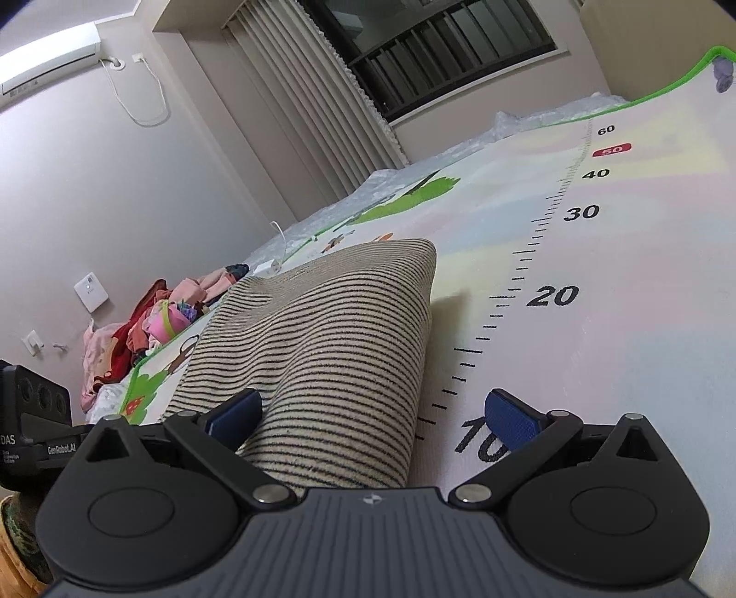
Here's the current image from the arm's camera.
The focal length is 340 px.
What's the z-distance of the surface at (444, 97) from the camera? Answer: Approx. 1.81 meters
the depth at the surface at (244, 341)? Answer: Approx. 0.17 meters
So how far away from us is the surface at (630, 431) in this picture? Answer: Approx. 0.07 meters
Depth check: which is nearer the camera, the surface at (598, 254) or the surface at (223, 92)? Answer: The surface at (598, 254)
